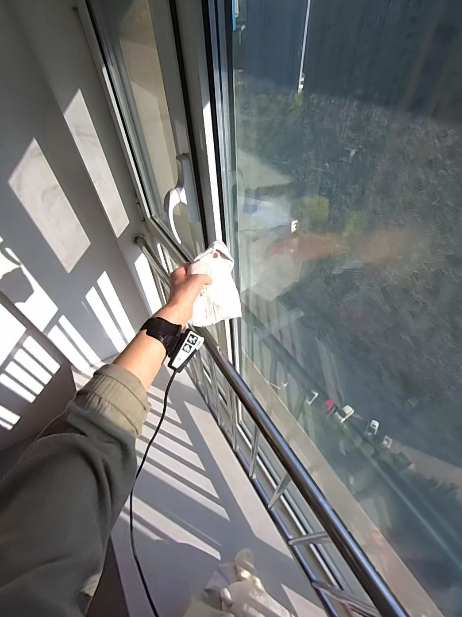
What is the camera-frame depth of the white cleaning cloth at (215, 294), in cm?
54.5
